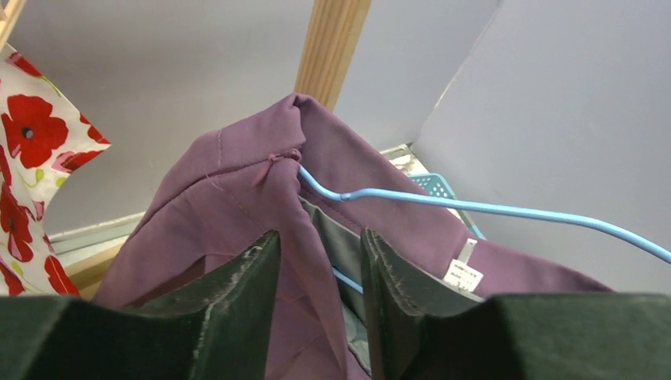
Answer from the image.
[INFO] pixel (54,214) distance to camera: 50cm
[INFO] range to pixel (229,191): 16cm
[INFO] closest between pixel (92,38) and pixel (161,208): Pixel (161,208)
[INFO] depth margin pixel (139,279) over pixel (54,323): 17cm
